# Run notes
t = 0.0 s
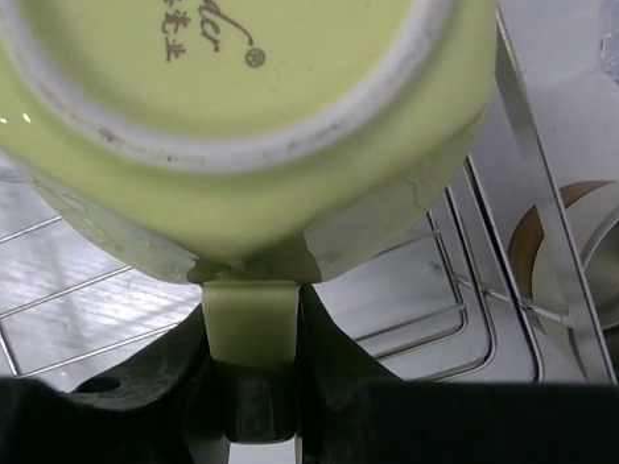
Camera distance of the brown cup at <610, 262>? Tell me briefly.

Looks like 226 millimetres.

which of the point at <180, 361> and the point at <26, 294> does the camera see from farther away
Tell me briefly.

It's the point at <26, 294>.

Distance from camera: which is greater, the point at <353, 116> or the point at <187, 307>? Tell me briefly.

The point at <187, 307>, I'd say.

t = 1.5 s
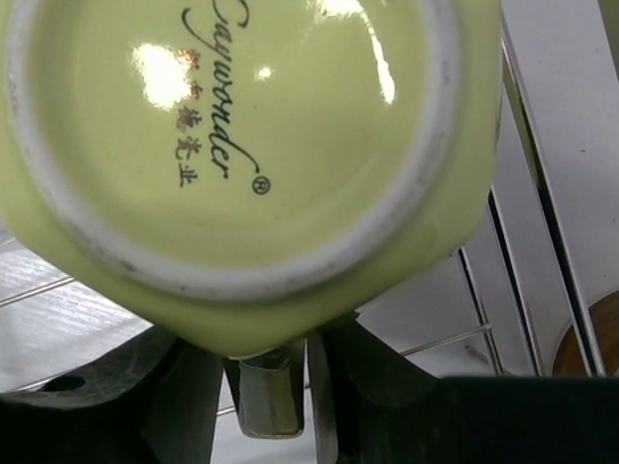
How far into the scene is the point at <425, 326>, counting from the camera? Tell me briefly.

The depth is 198 millimetres.

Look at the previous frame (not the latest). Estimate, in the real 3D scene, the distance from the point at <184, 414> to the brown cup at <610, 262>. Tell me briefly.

216 millimetres

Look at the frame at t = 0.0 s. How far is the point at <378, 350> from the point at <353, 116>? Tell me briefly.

The distance is about 200 millimetres.

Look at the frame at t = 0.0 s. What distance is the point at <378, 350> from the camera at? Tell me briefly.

The depth is 237 millimetres.

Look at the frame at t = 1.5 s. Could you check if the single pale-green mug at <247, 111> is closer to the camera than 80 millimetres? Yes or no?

Yes

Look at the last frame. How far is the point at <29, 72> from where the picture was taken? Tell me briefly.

Estimated at 57 millimetres.

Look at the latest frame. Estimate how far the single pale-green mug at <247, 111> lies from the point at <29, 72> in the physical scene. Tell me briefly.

The distance is about 25 millimetres.

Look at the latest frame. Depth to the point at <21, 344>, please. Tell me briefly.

The point at <21, 344> sits about 200 millimetres away.

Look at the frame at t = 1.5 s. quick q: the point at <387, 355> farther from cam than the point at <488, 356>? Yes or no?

No

